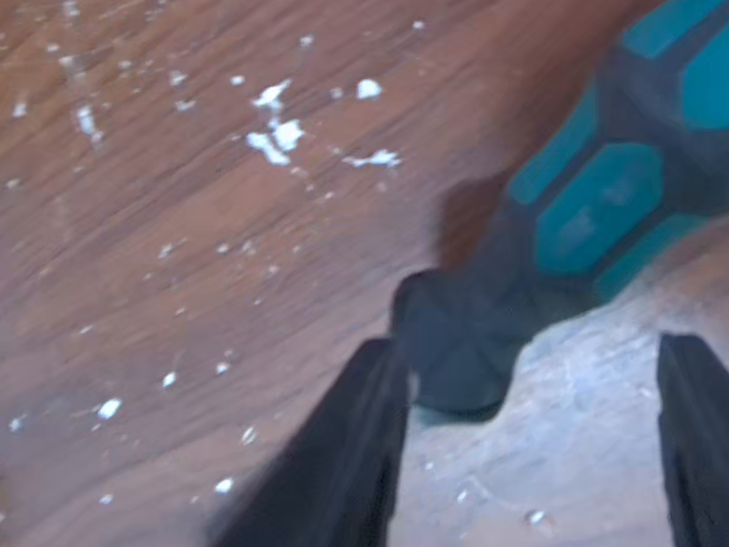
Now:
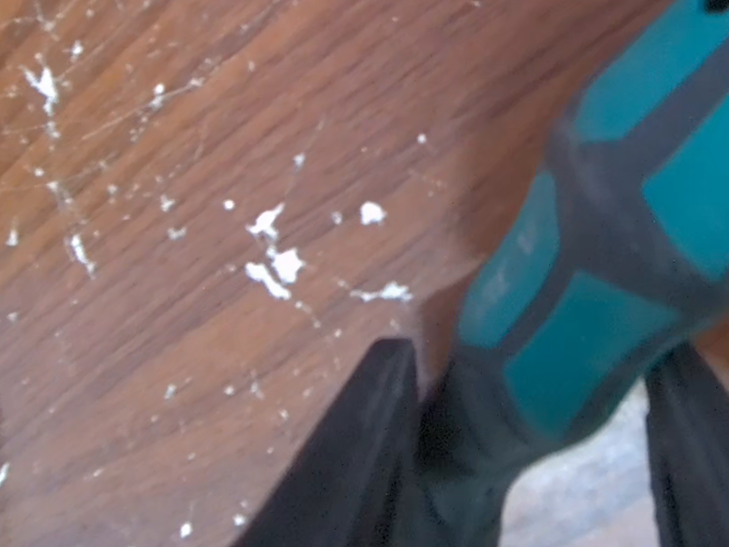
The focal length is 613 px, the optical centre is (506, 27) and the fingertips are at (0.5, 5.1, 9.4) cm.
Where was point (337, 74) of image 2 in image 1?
out of view
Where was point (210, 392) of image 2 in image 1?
[204, 251]
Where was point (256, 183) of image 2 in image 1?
[265, 61]
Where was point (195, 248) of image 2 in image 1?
[202, 119]
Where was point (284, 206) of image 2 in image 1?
[289, 82]
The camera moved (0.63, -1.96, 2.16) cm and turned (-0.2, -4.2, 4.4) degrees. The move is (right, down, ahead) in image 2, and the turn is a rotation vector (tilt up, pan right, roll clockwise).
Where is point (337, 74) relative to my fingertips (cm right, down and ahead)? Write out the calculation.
Match in image 1: out of view, so can't triangulate
Estimated depth ≈ 12.0 cm
Right of the camera = (x - centre x) × depth / focal length = (337 - 506) × 12.0 / 613 = -3.3 cm
Down from the camera = (y - centre y) × depth / focal length = (74 - 27) × 12.0 / 613 = 0.9 cm
From the fingertips = (right, down, depth) - fingertips = (-3.3, 0.9, 12.0) - (0.5, 5.1, 9.4) = (-3.8, -4.2, 2.6) cm
Between the fingers? no
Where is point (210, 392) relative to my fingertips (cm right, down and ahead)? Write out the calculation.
Match in image 1: (204, 251)
Lens distortion: small
Corrected for the turn = (204, 251) rotated by (0.2, 4.2, -4.4) degrees = (275, 262)
Parallax in y = 262 - 392 = -130 px
Pixels from centre = 262 - 27 = 235 px
Depth = (focal length × move down - pixels from centre × move ahead) / parallax = (613 × (-1.96) - 235 × 2.16) / (-130) = (-1201.48 - 507.6) / (-130) = -1709.08 / (-130) = 13.1 cm
Right of the camera ≈ -6.4 cm
Down from the camera ≈ 7.3 cm
From the fingertips = (right, down, depth) - fingertips = (-6.4, 7.3, 13.1) - (0.5, 5.1, 9.4) = (-6.9, 2.2, 3.7) cm
Between the fingers? no
